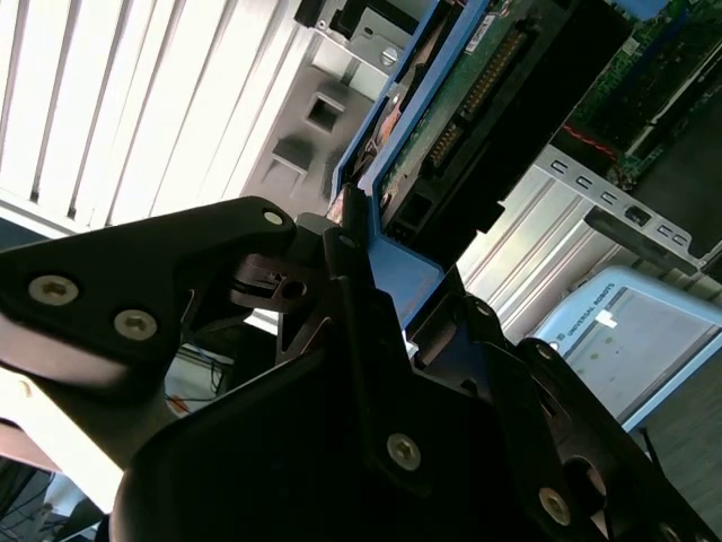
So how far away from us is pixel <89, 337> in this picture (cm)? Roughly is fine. 6 centimetres
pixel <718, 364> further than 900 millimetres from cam yes
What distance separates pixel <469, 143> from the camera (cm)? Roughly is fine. 12 centimetres
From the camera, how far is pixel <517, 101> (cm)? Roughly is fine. 12 centimetres
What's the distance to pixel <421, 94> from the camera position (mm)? 150 millimetres
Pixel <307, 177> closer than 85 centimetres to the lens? yes
